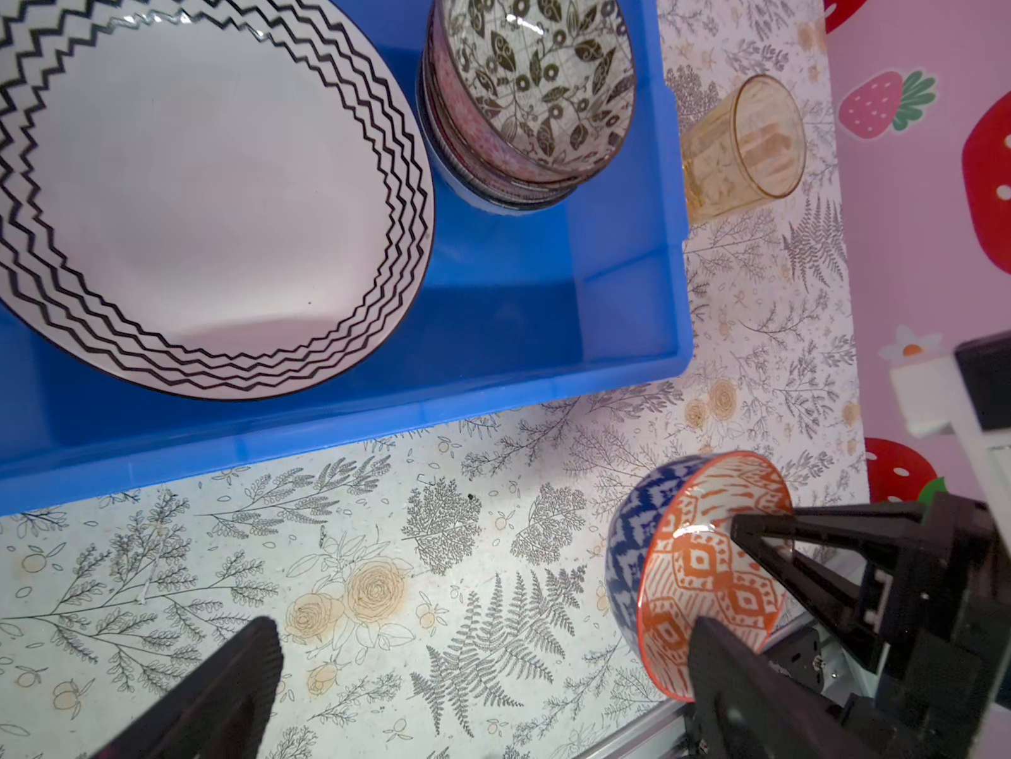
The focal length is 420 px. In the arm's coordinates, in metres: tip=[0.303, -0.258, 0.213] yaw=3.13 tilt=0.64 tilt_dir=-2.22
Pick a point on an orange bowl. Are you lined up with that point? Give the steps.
Orange bowl: pixel (706, 571)
Spot straight below the gripper: (355, 493)
Error right in the picture ≈ 0.191 m
Error up in the picture ≈ -0.042 m
Picture right, in the arm's axes = (cos(yaw), sin(yaw)) = (cos(3.13), sin(3.13)) = (-1.000, 0.012)
Picture up, in the arm's axes = (-sin(yaw), cos(yaw)) = (-0.012, -1.000)
Move = error right × picture right + error up × picture up = 0.191 × (-1.000, 0.012) + (-0.042) × (-0.012, -1.000) = (-0.190, 0.044) m
Goal = tip + move = (0.303, -0.258) + (-0.190, 0.044) = (0.113, -0.214) m
Distance to move = √((-0.190)² + 0.044²) = 0.195 m
Lined up (within 0.02 m)? 0.195 ≥ 0.02, so no
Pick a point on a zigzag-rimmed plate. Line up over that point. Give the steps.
Zigzag-rimmed plate: pixel (174, 197)
Spot straight below the gripper: (355, 493)
Error right in the picture ≈ -0.097 m
Error up in the picture ≈ 0.155 m
Picture right, in the arm's axes = (cos(yaw), sin(yaw)) = (cos(3.13), sin(3.13)) = (-1.000, 0.012)
Picture up, in the arm's axes = (-sin(yaw), cos(yaw)) = (-0.012, -1.000)
Move = error right × picture right + error up × picture up = -0.097 × (-1.000, 0.012) + 0.155 × (-0.012, -1.000) = (0.095, -0.156) m
Goal = tip + move = (0.303, -0.258) + (0.095, -0.156) = (0.398, -0.414) m
Distance to move = √(0.095² + (-0.156)²) = 0.183 m
Lined up already (within 0.02 m)? 0.183 ≥ 0.02, so no
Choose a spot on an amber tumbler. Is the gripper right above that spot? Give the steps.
Amber tumbler: pixel (745, 144)
Spot straight below the gripper: (355, 493)
Error right in the picture ≈ 0.260 m
Error up in the picture ≈ 0.233 m
Picture right, in the arm's axes = (cos(yaw), sin(yaw)) = (cos(3.13), sin(3.13)) = (-1.000, 0.012)
Picture up, in the arm's axes = (-sin(yaw), cos(yaw)) = (-0.012, -1.000)
Move = error right × picture right + error up × picture up = 0.260 × (-1.000, 0.012) + 0.233 × (-0.012, -1.000) = (-0.263, -0.230) m
Goal = tip + move = (0.303, -0.258) + (-0.263, -0.230) = (0.040, -0.488) m
Distance to move = √((-0.263)² + (-0.230)²) = 0.349 m
Lined up (within 0.02 m)? 0.349 ≥ 0.02, so no
